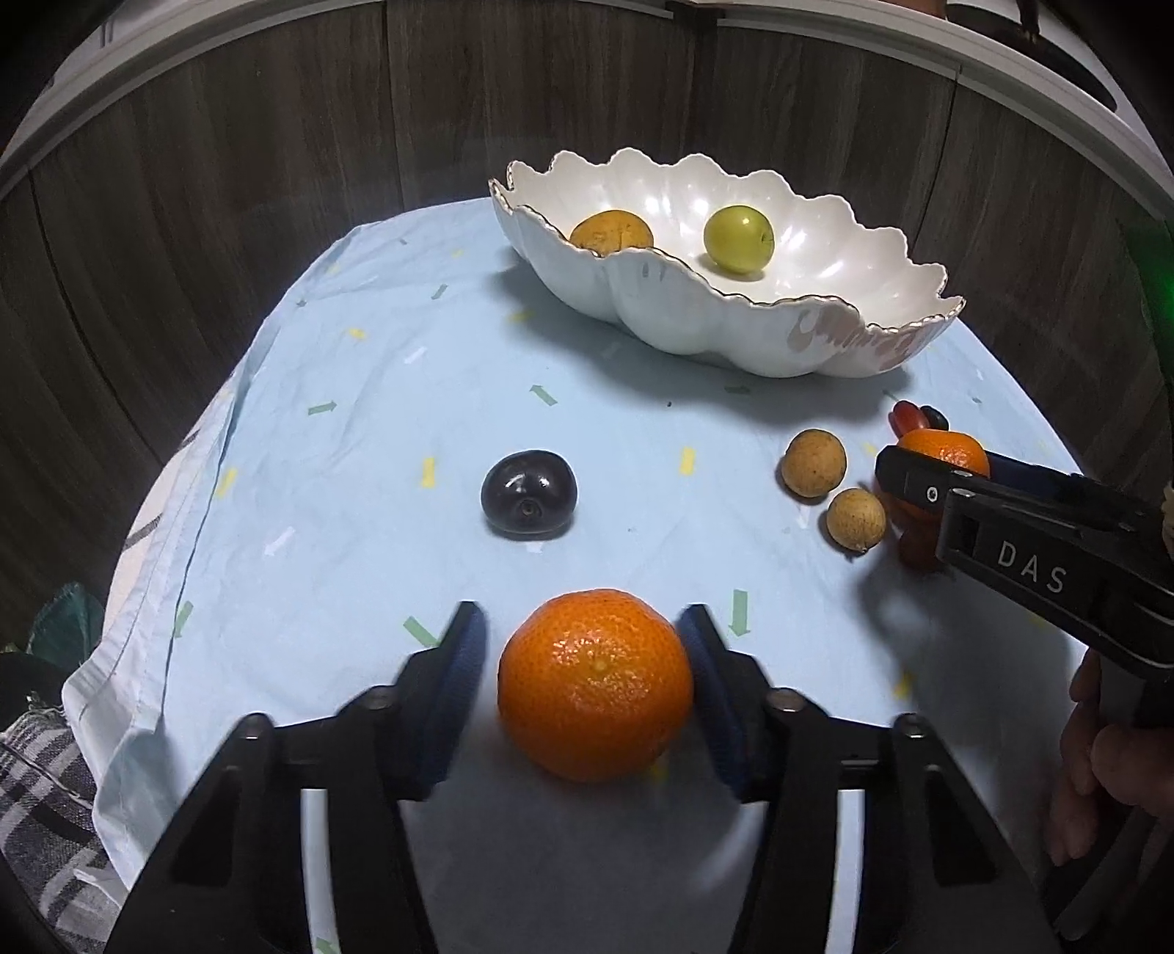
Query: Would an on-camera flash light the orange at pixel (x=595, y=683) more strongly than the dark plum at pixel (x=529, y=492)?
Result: Yes
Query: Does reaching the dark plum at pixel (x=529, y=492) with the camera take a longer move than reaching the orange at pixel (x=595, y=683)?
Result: Yes
